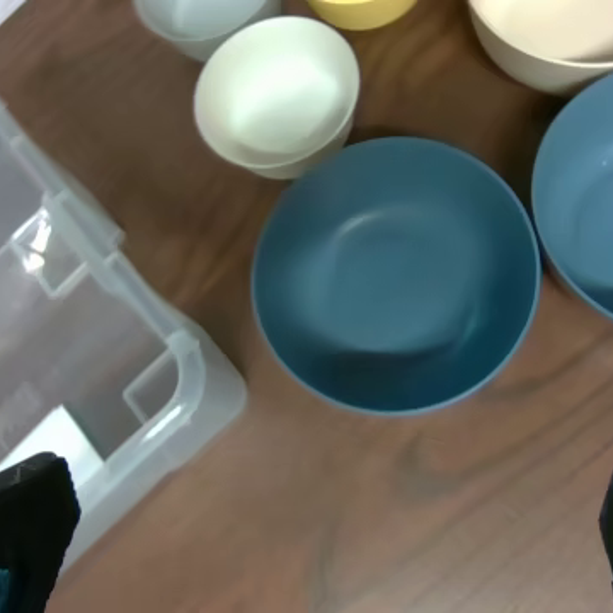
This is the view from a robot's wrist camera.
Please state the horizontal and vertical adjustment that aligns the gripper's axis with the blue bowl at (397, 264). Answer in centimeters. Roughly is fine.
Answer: 4 right, then 6 down
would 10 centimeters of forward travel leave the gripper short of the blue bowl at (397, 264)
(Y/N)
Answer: Y.
